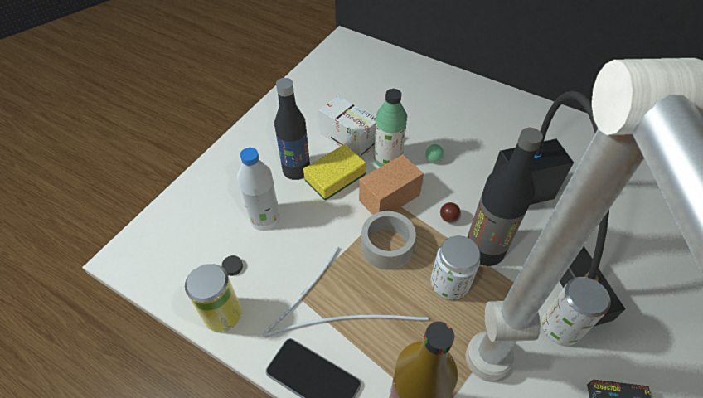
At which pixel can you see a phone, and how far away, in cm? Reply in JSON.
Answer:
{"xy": [310, 373], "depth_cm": 77.4}

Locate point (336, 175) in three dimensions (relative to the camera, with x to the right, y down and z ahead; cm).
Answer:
(-3.1, -4.7, 98.2)

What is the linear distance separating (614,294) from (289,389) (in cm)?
55.1

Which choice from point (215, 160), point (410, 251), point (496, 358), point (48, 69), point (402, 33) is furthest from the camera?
point (48, 69)

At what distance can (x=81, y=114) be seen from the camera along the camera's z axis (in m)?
2.171

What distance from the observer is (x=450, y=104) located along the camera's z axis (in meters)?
1.164

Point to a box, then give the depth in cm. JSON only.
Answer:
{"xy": [390, 186], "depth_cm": 92.3}

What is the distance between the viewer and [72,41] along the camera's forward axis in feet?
8.180

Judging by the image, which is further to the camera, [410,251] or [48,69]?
[48,69]

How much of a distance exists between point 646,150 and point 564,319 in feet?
1.600

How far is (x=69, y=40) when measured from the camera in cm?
250.2

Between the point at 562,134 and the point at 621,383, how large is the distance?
0.560 m

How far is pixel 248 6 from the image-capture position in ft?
8.820

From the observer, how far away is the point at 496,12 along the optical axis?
1.089 metres

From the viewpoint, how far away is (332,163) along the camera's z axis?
100.1 cm

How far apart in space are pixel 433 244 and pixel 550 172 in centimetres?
25.3

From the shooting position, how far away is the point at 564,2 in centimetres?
99.9

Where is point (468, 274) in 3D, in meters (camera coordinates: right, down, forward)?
(0.189, 0.121, 0.786)

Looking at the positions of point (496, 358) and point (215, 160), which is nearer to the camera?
point (496, 358)
